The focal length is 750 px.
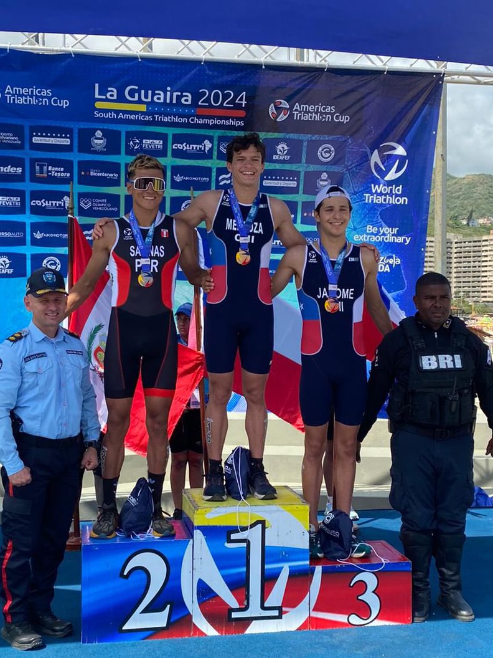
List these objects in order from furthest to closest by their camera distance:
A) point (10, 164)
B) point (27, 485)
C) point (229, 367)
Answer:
point (10, 164) > point (229, 367) > point (27, 485)

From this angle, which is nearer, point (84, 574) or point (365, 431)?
point (84, 574)

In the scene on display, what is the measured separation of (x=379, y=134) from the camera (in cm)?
633

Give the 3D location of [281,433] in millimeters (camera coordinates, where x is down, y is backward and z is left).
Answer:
(1187, -8578, -393)

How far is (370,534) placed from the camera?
18.3 feet

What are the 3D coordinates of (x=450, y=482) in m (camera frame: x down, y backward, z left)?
(0.83, -4.06, -1.10)

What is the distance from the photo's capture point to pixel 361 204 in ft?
20.8

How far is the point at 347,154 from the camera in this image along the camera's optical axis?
20.7ft

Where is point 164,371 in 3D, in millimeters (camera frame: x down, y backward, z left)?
(233, -4182, 458)

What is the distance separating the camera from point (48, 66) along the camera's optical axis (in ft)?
19.2

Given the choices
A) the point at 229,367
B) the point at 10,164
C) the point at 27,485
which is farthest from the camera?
the point at 10,164

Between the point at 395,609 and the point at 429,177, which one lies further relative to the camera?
the point at 429,177

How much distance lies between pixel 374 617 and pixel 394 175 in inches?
146

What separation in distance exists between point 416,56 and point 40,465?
10.8 ft

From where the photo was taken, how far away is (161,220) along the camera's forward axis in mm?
4311

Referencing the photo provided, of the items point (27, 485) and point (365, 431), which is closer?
point (27, 485)

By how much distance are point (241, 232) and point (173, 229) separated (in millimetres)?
388

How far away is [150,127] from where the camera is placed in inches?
238

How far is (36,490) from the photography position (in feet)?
11.9

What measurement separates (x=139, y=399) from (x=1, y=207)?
1.85m

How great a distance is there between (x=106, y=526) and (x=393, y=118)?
4.17 meters

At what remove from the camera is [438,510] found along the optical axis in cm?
410

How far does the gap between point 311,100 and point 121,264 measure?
2.82m
